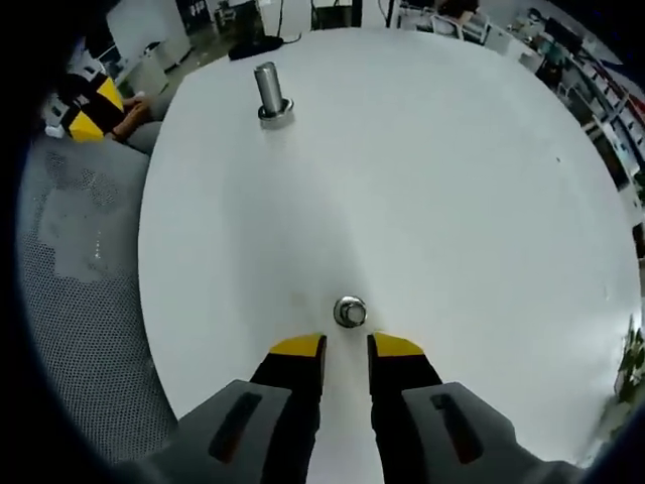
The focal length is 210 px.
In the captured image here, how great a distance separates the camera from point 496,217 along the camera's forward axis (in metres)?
0.155

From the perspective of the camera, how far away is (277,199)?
0.530 feet

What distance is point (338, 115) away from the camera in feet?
0.630

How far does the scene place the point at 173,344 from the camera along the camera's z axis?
0.124 metres

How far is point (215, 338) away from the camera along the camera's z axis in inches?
5.03

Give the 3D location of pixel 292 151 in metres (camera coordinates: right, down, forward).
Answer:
(-0.040, -0.080, 0.177)

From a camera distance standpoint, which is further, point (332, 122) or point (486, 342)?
point (332, 122)

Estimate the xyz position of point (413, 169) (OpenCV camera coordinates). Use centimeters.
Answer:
(6.6, -6.1, 16.9)

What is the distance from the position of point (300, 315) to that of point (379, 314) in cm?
5.2

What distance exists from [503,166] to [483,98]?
0.517ft

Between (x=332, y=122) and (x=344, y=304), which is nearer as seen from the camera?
(x=344, y=304)

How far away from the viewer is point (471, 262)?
0.143 m

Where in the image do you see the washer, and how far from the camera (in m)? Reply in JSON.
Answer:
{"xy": [350, 312], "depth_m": 0.133}

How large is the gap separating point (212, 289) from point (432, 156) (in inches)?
8.68

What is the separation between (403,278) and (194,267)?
163 mm

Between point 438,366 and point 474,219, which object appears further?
point 474,219

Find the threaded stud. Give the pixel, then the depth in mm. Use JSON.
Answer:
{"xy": [269, 92], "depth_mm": 150}

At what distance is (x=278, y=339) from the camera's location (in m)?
0.129

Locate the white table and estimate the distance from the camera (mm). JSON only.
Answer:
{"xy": [455, 183], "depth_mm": 165}

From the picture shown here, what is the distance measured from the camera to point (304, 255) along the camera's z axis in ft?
0.482
